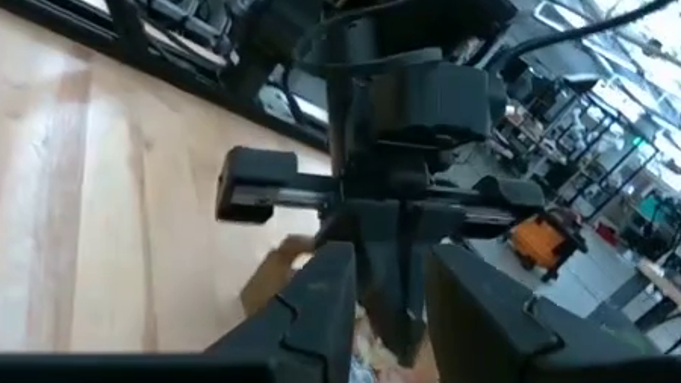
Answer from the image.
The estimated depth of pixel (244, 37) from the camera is 58.7 cm.
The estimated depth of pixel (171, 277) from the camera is 33.5 cm.
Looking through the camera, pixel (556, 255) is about 390.1 cm away.
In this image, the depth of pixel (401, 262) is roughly 25.4 cm.
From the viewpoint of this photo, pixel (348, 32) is 29.8 cm away.
